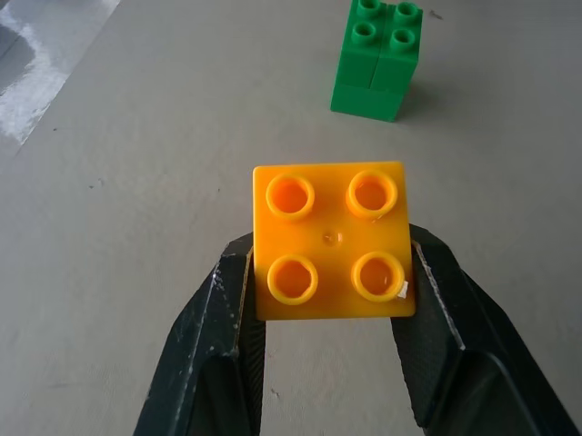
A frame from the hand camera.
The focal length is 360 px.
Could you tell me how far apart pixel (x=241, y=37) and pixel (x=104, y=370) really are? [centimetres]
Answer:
16.0 cm
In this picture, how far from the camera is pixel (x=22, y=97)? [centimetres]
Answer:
16.3 cm
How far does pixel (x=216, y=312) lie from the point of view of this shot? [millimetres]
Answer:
65 mm
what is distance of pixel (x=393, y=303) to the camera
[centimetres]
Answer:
7.4 cm
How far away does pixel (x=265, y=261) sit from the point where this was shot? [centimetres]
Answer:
7.6 cm
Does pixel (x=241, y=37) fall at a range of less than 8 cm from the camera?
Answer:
nope
